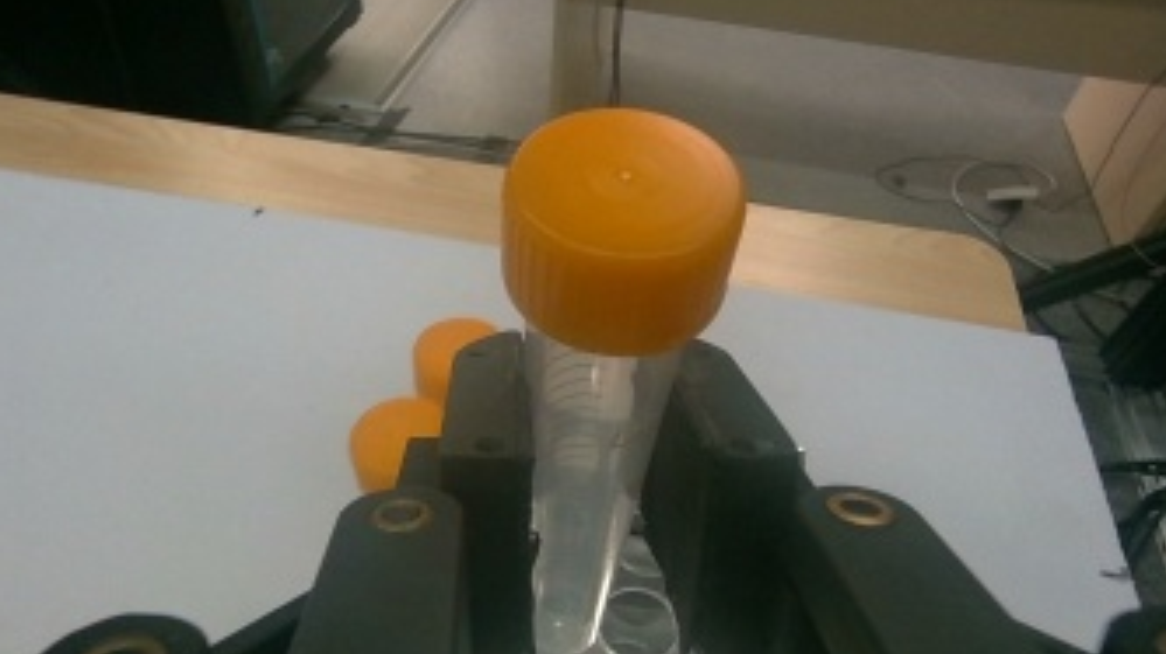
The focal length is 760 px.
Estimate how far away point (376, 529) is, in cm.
7.2
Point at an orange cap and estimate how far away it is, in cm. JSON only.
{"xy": [404, 417], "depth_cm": 14.1}
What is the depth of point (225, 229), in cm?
39.1
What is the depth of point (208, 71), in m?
1.462
